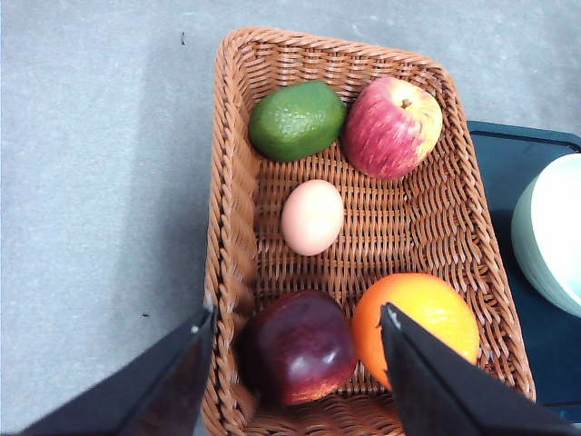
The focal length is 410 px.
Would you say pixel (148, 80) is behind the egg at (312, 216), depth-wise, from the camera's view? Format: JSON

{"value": true}

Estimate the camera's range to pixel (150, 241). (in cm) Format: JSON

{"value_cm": 29.9}

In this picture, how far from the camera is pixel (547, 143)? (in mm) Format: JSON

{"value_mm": 432}

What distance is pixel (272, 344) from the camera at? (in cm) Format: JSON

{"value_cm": 22.6}

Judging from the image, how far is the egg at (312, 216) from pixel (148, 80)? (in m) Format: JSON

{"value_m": 0.196}

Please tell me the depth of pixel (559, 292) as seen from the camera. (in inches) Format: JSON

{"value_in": 12.1}

